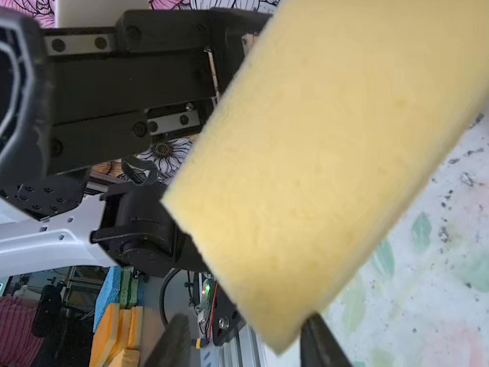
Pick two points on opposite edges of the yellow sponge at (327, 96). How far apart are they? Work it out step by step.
Physical span ≈ 6.6 cm
Opposite edges: (257, 44), (430, 172)
Apparent span = √((430 − 257)² + (172 − 44)²) = 215 px
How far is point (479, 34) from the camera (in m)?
0.080
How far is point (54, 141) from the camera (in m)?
0.146
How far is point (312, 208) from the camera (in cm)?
9.2
